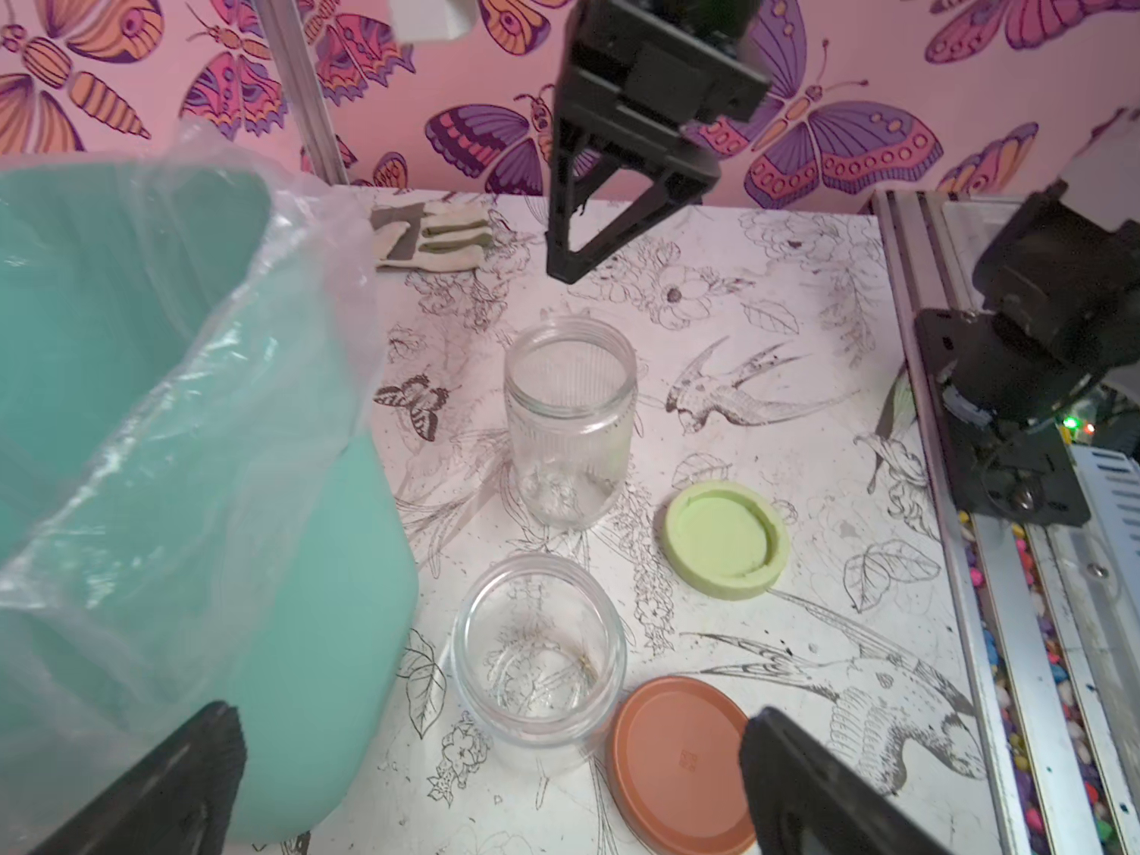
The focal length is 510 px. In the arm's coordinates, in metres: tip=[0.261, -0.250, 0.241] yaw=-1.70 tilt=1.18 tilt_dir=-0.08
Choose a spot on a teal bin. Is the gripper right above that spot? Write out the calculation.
Teal bin: pixel (95, 525)
Where the gripper would land: (552, 848)
Gap right in the picture ~ -0.076 m
Gap up in the picture ~ 0.032 m
Picture right, in the arm's axes = (cos(yaw), sin(yaw)) = (cos(-1.70), sin(-1.70)) = (-0.129, -0.992)
Picture up, in the arm's axes = (-sin(yaw), cos(yaw)) = (0.992, -0.129)
Move = gap right * picture right + gap up * picture up = -0.076 * (-0.129, -0.992) + 0.032 * (0.992, -0.129) = (0.042, 0.071) m
Target = tip + move = (0.261, -0.250) + (0.042, 0.071) = (0.303, -0.179) m
Length of the move = sqrt(0.042**2 + 0.071**2) = 0.082 m
Lined up (within 0.02 m)? 0.082 >= 0.02, so no
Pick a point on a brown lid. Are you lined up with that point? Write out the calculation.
Brown lid: pixel (677, 728)
Where the gripper would land: (552, 848)
Gap right in the picture ~ 0.073 m
Gap up in the picture ~ 0.048 m
Picture right, in the arm's axes = (cos(yaw), sin(yaw)) = (cos(-1.70), sin(-1.70)) = (-0.129, -0.992)
Picture up, in the arm's axes = (-sin(yaw), cos(yaw)) = (0.992, -0.129)
Move = gap right * picture right + gap up * picture up = 0.073 * (-0.129, -0.992) + 0.048 * (0.992, -0.129) = (0.038, -0.079) m
Target = tip + move = (0.261, -0.250) + (0.038, -0.079) = (0.299, -0.329) m
Length of the move = sqrt(0.038**2 + (-0.079)**2) = 0.088 m
Lined up (within 0.02 m)? 0.088 >= 0.02, so no
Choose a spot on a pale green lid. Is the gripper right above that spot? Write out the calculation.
Pale green lid: pixel (727, 541)
Where the gripper would land: (552, 848)
Gap right in the picture ~ 0.134 m
Gap up in the picture ~ 0.159 m
Picture right, in the arm's axes = (cos(yaw), sin(yaw)) = (cos(-1.70), sin(-1.70)) = (-0.129, -0.992)
Picture up, in the arm's axes = (-sin(yaw), cos(yaw)) = (0.992, -0.129)
Move = gap right * picture right + gap up * picture up = 0.134 * (-0.129, -0.992) + 0.159 * (0.992, -0.129) = (0.140, -0.153) m
Target = tip + move = (0.261, -0.250) + (0.140, -0.153) = (0.401, -0.403) m
Length of the move = sqrt(0.140**2 + (-0.153)**2) = 0.207 m
Lined up (within 0.02 m)? 0.207 >= 0.02, so no
